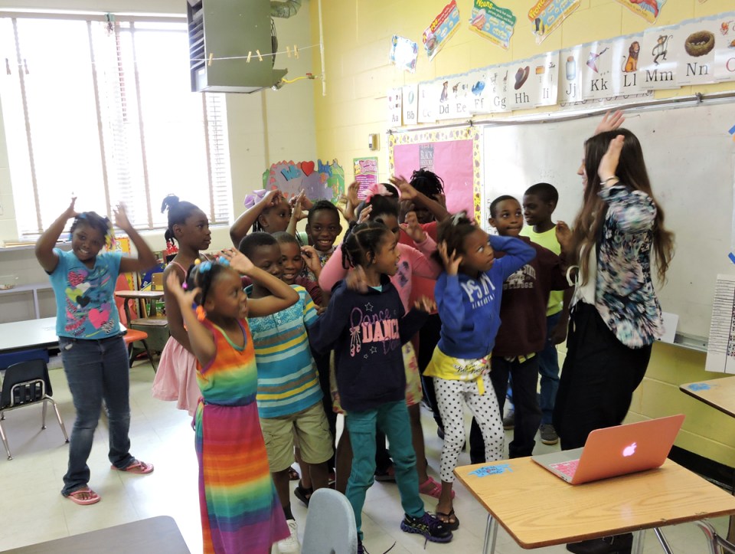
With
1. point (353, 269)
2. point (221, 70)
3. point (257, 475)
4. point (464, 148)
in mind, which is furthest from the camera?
point (464, 148)

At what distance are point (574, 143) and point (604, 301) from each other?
152cm

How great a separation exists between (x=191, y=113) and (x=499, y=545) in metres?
4.91

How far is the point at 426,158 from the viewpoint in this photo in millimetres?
4570

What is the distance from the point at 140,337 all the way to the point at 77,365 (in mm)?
1628

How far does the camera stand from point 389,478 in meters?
2.98

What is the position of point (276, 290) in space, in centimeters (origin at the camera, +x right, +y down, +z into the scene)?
(-30, 4, 207)

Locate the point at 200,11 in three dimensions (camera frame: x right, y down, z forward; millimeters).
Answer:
(-942, -1496, 3510)

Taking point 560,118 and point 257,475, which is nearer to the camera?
point 257,475

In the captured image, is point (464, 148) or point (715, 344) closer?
point (715, 344)

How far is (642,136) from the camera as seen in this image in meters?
2.99

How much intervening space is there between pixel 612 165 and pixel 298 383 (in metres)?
1.31

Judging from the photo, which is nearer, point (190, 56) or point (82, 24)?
point (190, 56)

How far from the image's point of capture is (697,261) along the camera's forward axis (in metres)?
2.81

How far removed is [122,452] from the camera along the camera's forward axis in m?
3.26

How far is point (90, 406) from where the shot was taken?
2.97 metres

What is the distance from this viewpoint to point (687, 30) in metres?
2.74

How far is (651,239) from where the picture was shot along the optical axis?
2059 millimetres

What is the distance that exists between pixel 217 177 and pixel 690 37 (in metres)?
4.48

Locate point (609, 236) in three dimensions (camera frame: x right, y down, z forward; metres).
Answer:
(0.79, -0.13, 2.04)

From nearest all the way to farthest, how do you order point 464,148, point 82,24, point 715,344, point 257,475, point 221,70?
point 257,475 < point 715,344 < point 221,70 < point 464,148 < point 82,24

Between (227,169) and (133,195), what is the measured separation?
0.91 meters

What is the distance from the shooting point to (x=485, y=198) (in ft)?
13.4
